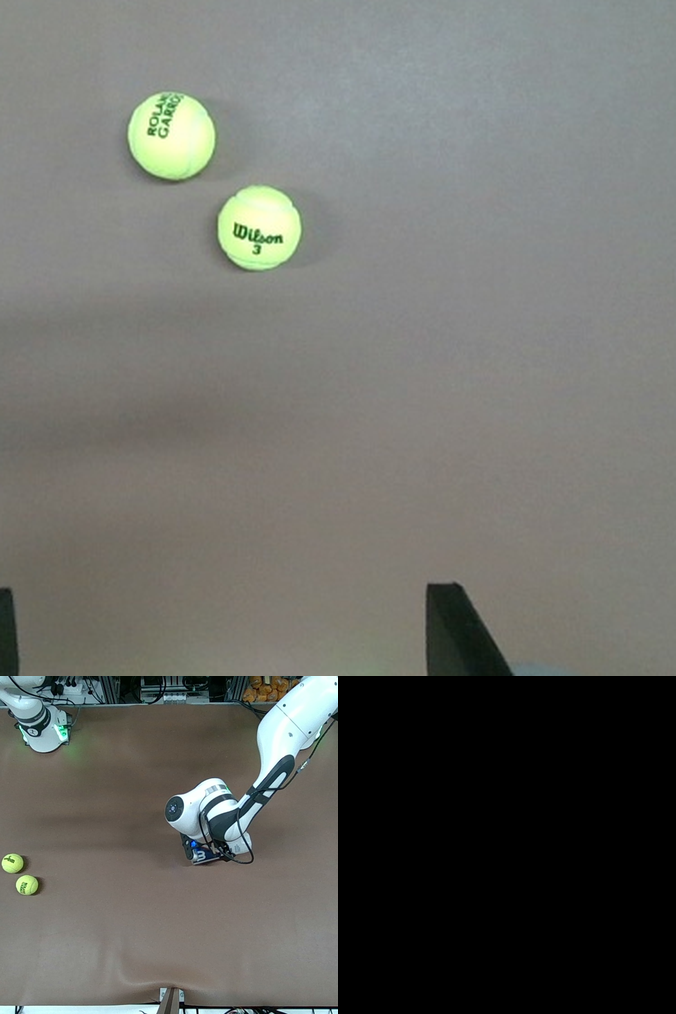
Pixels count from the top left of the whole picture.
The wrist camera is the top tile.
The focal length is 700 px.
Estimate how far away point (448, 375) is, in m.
0.64
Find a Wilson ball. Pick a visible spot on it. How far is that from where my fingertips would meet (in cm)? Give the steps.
Where the fingertips would meet: pixel (221, 597), depth ≈ 16.4 cm
Wilson ball: pixel (258, 227), depth ≈ 54.6 cm
Forward = object depth - fingertip depth = 54.6 - 16.4 = 38.2 cm
Right of the fingertips ≈ 0.4 cm
Down from the fingertips ≈ -15.0 cm
Straight-line distance = sqrt(forward^2 + right^2 + down^2) = sqrt(38.2^2 + 0.4^2 + (-15.0)^2) = 41.0 cm
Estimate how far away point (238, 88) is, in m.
0.58
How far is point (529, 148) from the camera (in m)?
0.59
